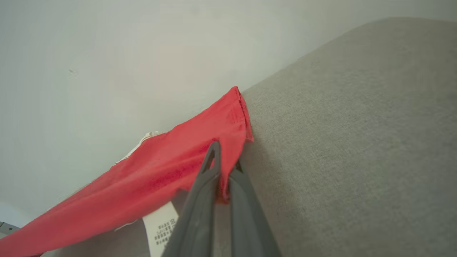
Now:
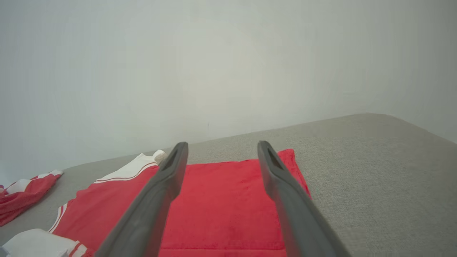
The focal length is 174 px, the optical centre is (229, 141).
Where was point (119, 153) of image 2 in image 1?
[108, 165]
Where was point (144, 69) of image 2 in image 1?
[80, 69]
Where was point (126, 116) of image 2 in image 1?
[92, 128]
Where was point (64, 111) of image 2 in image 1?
[35, 145]
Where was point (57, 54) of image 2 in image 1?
out of view
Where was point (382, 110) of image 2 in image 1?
[384, 13]
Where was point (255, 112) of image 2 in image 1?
[226, 72]
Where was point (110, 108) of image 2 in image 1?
[73, 126]
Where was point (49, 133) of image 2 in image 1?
[36, 170]
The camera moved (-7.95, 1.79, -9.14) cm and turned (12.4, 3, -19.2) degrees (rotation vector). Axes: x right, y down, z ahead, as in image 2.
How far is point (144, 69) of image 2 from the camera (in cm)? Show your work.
Match in image 1: (80, 69)
Lens distortion: too large to triangulate
Depth ~ 57.7 cm
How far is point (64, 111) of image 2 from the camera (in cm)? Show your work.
Match in image 1: (35, 145)
Lens distortion: too large to triangulate
Depth ~ 67.1 cm
